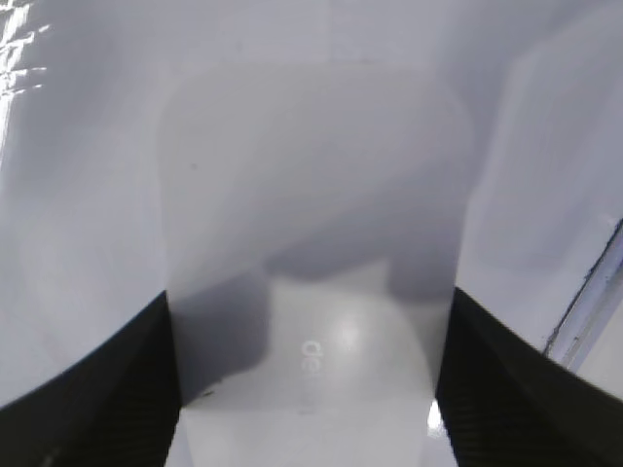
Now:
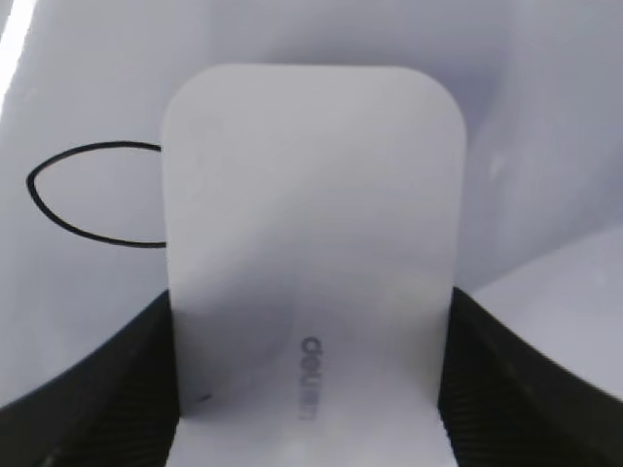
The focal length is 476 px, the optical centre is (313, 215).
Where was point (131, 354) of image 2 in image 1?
on the gripper
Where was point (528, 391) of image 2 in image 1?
on the gripper
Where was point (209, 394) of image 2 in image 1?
moved
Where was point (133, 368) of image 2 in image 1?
on the gripper
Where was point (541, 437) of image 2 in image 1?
on the gripper
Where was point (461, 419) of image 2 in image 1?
on the gripper
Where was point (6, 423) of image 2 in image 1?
on the gripper
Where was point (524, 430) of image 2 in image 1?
on the gripper
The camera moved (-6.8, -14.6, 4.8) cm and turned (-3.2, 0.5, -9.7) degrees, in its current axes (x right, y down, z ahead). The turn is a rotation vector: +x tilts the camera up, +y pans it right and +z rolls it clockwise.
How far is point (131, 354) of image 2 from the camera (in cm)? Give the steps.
Same point in image 1: it moves with the camera, so can't triangulate
Estimated depth ~ 8.6 cm
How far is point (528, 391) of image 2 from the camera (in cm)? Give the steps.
Same point in image 1: it moves with the camera, so can't triangulate
Estimated depth ~ 7.4 cm
